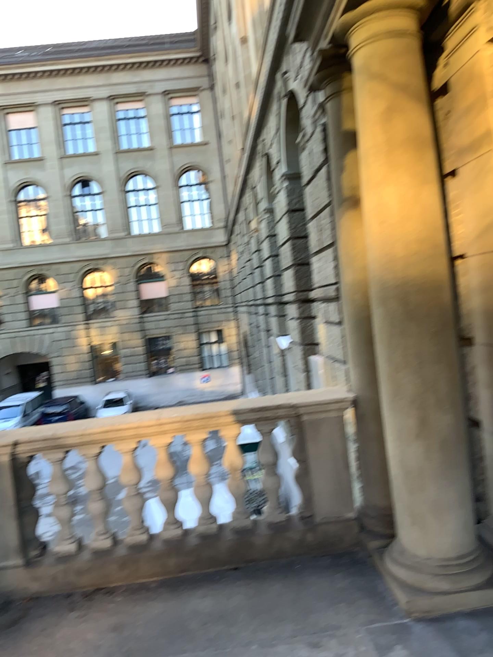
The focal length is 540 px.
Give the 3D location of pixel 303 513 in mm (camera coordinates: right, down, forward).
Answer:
(372, 1242, 3521)

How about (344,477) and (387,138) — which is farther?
(344,477)

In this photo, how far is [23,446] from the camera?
3.35m

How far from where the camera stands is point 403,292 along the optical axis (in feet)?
9.04

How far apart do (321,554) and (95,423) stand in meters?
1.65

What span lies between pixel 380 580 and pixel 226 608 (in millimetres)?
867

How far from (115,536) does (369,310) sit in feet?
7.06

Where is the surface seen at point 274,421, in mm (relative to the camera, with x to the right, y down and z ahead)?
(189, 640, 3500)

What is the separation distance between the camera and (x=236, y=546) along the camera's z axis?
347 centimetres

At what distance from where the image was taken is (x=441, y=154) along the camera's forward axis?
325 centimetres

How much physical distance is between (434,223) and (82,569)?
2.94 metres

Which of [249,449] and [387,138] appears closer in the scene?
[387,138]

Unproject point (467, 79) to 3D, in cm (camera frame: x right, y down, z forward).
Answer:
(117, -127, 287)

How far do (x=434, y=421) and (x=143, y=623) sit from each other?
1879 mm

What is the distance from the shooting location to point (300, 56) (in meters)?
3.84

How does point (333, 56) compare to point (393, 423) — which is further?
point (333, 56)

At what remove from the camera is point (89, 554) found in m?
3.46

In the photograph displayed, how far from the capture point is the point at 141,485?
11.5 feet

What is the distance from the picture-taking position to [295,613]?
9.38 ft

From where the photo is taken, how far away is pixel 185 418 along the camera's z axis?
3.44 metres

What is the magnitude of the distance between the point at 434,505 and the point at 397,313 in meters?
1.01
